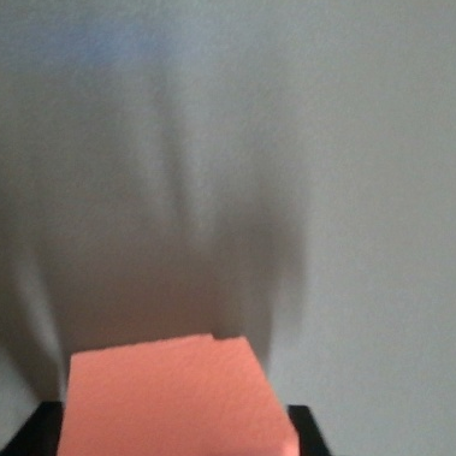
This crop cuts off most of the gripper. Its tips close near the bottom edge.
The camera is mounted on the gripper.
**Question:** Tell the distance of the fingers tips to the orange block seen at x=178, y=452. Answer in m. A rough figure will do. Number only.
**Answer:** 0.06

